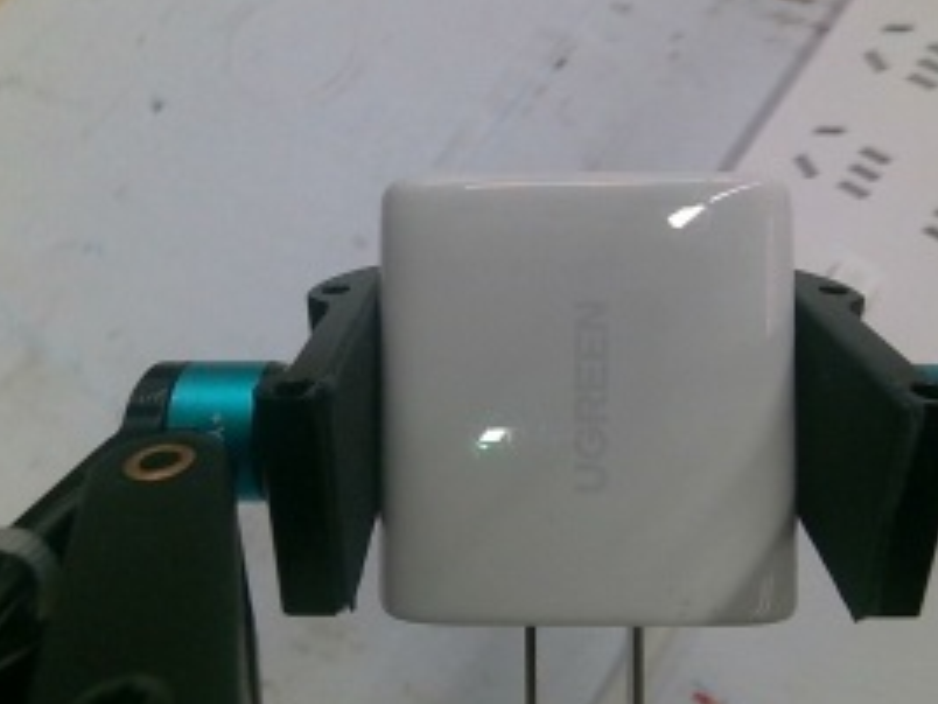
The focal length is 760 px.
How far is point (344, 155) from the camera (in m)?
0.263
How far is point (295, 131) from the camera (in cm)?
26.9
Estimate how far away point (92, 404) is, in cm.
24.1
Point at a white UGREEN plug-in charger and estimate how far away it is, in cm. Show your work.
Pixel: (593, 397)
Opposite edges: (587, 176), (587, 625)
Size in pixels = 625 - 176 = 449 px
True size ~ 5.3 cm
Distance = focal length * true size / size in pixels = 760 * 5.3 / 449 = 9.0 cm
